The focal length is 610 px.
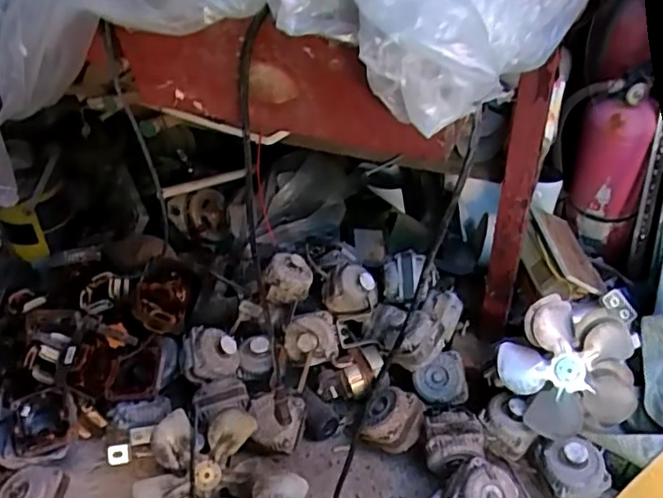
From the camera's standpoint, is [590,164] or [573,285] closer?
[573,285]

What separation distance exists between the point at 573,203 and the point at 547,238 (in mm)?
193

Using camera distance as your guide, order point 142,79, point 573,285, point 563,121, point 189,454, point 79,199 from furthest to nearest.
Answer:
point 79,199 → point 563,121 → point 573,285 → point 189,454 → point 142,79

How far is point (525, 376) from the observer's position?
863mm

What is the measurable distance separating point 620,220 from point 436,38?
0.809 metres

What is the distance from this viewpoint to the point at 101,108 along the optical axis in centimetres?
104.3

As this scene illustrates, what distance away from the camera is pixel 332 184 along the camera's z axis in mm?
1269

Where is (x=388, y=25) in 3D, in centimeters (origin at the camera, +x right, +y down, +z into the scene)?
(3.8, -15.0, 40.8)

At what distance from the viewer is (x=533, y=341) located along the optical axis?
85.7cm

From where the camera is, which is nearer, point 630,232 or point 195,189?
point 630,232

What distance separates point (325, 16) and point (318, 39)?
0.018 metres

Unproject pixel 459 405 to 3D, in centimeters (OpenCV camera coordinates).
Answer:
(19.6, 24.0, 93.8)

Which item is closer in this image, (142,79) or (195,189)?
(142,79)

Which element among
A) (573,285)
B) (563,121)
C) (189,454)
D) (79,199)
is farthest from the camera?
(79,199)

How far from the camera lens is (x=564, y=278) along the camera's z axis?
2.980 feet

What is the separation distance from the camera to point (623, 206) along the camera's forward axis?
1050 mm

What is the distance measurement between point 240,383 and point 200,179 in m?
0.498

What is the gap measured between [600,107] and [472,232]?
0.316 meters

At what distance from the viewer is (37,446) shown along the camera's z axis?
0.835m

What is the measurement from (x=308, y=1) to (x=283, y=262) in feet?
2.076

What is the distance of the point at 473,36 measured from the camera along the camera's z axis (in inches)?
16.04

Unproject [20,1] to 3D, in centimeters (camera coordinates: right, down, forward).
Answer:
(-28.3, -22.5, 55.3)

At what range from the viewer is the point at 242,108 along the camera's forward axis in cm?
56.3
